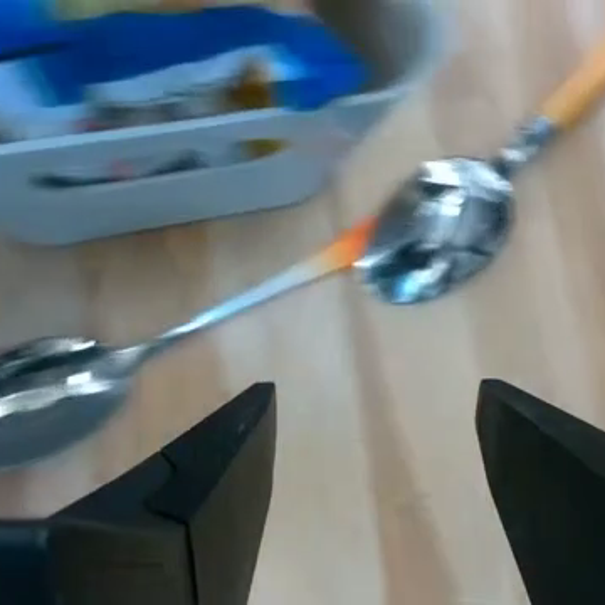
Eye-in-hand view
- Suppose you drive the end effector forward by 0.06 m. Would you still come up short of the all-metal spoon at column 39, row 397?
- no
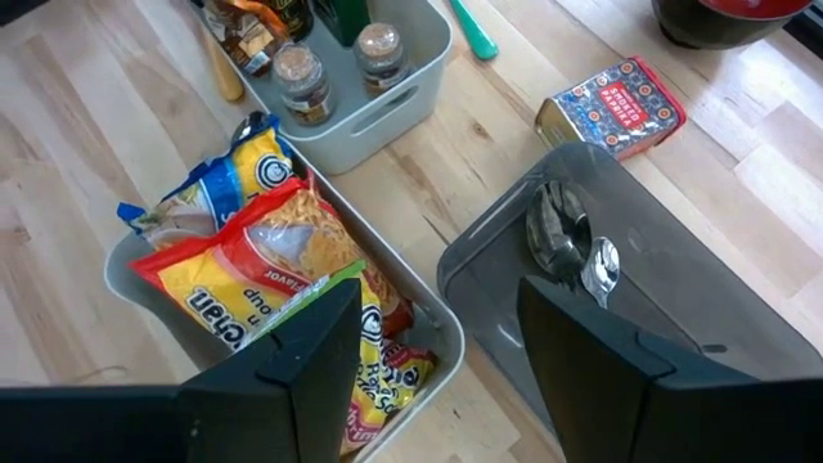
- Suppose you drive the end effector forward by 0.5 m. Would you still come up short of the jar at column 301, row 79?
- no
